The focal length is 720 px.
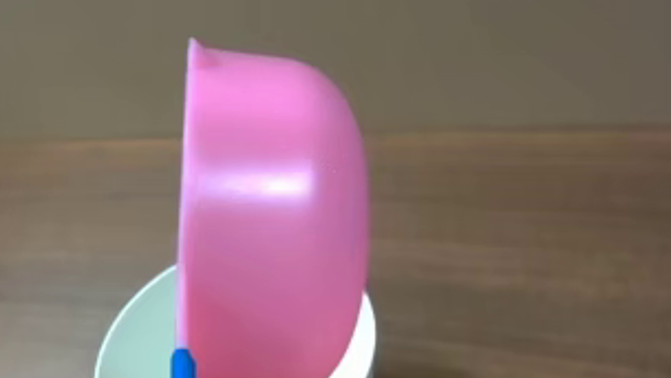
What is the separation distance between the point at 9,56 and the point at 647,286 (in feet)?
2.109

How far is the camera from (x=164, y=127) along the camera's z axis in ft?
2.500

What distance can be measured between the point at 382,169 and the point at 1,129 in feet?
1.615

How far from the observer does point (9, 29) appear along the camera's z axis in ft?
2.367

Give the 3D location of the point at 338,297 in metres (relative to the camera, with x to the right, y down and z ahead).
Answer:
(0.000, 0.016, 0.108)

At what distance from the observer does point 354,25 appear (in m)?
0.624

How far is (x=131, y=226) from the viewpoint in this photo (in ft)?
2.197

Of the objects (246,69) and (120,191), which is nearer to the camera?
(246,69)

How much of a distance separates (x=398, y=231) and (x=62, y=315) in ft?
0.975

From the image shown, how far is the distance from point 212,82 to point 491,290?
441 millimetres

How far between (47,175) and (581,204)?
0.543 meters

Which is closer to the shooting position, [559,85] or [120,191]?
[559,85]

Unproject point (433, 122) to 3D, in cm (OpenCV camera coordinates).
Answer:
(8.4, -5.9, 67.4)

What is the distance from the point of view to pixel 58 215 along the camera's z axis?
0.709m

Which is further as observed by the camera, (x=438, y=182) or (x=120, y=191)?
(x=120, y=191)

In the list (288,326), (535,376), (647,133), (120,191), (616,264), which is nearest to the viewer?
(288,326)

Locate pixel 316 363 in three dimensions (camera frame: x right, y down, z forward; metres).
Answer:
(-0.003, 0.026, 0.109)

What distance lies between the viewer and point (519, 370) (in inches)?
18.82

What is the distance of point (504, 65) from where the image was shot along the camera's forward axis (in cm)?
61.9

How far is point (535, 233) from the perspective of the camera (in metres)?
0.563

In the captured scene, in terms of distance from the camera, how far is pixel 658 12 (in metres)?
0.561

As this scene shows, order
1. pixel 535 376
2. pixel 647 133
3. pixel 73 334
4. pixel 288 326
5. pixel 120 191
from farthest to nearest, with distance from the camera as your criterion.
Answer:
pixel 120 191 → pixel 647 133 → pixel 73 334 → pixel 535 376 → pixel 288 326

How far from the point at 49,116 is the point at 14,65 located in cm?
7.2
